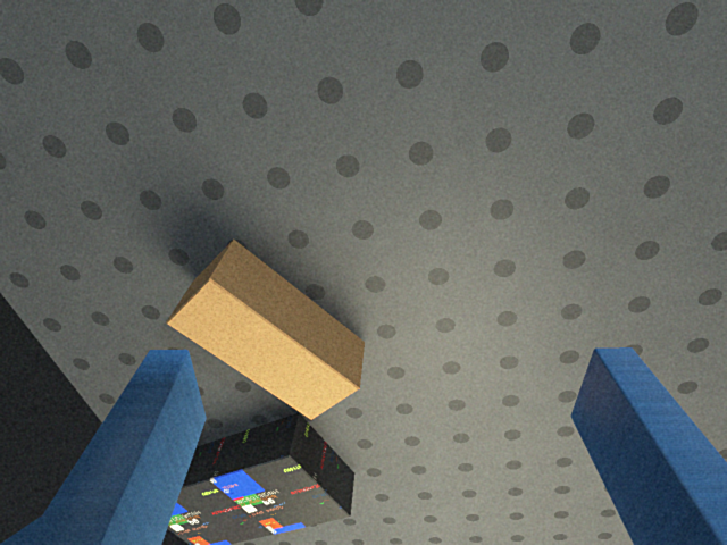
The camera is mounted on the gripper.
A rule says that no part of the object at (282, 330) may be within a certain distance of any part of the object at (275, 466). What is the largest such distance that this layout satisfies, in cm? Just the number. 4
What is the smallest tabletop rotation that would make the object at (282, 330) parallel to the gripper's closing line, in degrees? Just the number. 44
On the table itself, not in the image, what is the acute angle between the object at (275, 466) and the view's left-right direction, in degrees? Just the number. 30
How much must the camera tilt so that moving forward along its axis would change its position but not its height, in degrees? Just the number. 56
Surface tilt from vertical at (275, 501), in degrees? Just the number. 90
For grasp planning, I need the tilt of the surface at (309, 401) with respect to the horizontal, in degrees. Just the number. 0
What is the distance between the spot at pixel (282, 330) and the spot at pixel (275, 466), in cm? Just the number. 12
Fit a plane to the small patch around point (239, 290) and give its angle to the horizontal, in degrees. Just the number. 90
